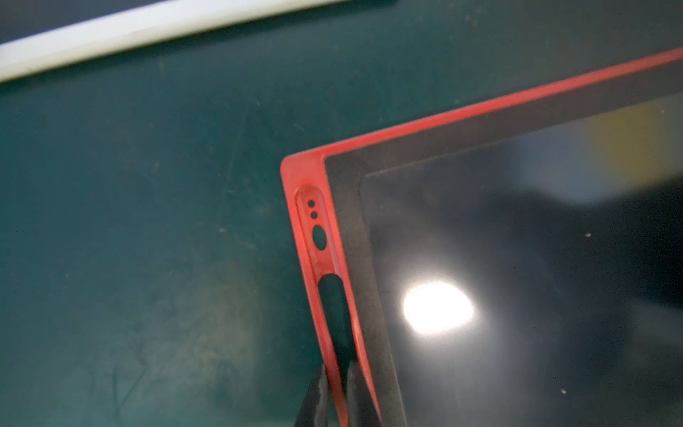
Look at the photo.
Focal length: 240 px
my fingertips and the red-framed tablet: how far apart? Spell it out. Seven centimetres
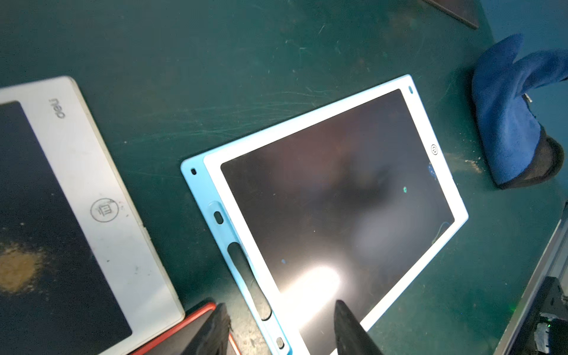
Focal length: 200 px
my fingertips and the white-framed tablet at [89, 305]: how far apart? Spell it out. Eleven centimetres
